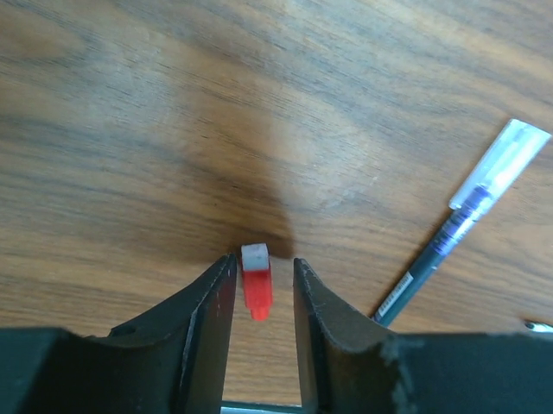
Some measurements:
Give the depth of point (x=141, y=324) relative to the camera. Seen from the camera, point (x=141, y=324) lies at a depth of 7.8 centimetres.
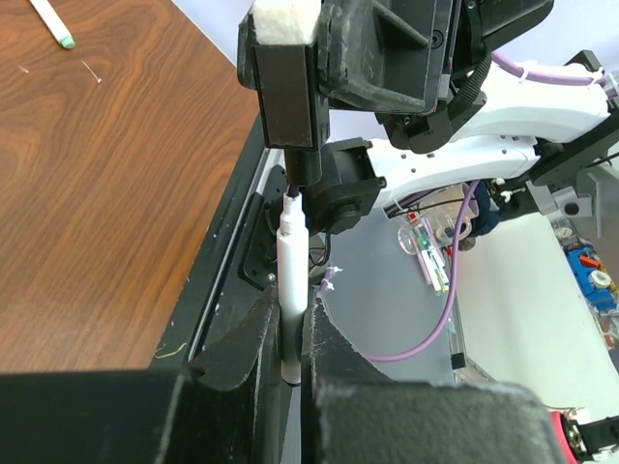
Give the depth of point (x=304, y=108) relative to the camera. Seen from the camera, point (x=304, y=108) lies at a depth of 7.6 centimetres.
